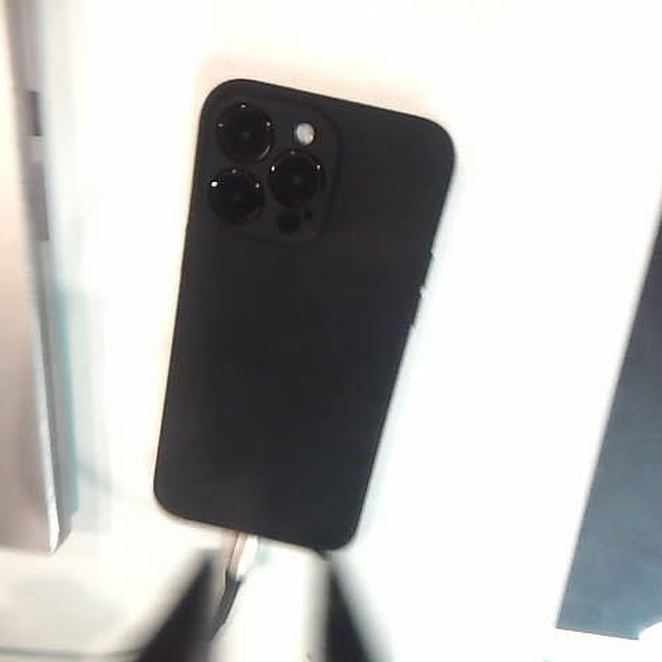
the phone @ 317,192 real width - 7.7 cm
lens-to-phone @ 317,192 distance - 19.1 cm
